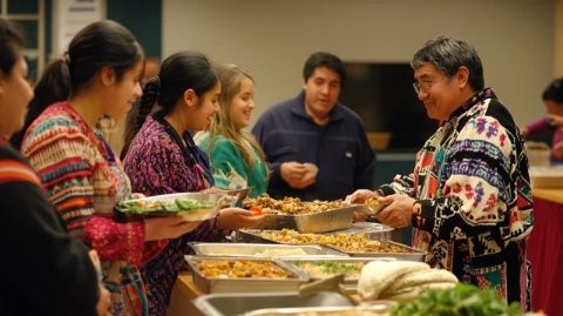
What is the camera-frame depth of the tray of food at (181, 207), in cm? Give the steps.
Edge pixels: (114, 207), (232, 201)
Actual span parallel to the image plane ≈ 36.2 cm
Apparent span = √((232 - 114)² + (207 - 201)²) = 118 px
Focal length ≈ 940 px
Distance = focal length · actual span / apparent span = 940 · 36.2 / 118 = 288.4 cm
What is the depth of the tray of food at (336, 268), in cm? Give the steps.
Edge pixels: (279, 259), (395, 259)
Actual span parallel to the image plane ≈ 39.0 cm
Apparent span = 395 - 279 = 116 px
Distance = focal length · actual span / apparent span = 940 · 39.0 / 116 = 316.0 cm
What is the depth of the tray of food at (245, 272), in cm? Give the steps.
Edge pixels: (192, 277), (306, 281)
Actual span parallel to the image plane ≈ 35.5 cm
Apparent span = √((306 - 192)² + (281 - 277)²) = 114 px
Distance = focal length · actual span / apparent span = 940 · 35.5 / 114 = 292.7 cm
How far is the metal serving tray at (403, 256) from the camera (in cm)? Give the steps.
Edge pixels: (323, 245), (423, 251)
Actual span parallel to the image plane ≈ 35.3 cm
Apparent span = √((423 - 323)² + (251 - 245)²) = 100 px
Distance = focal length · actual span / apparent span = 940 · 35.3 / 100 = 331.8 cm
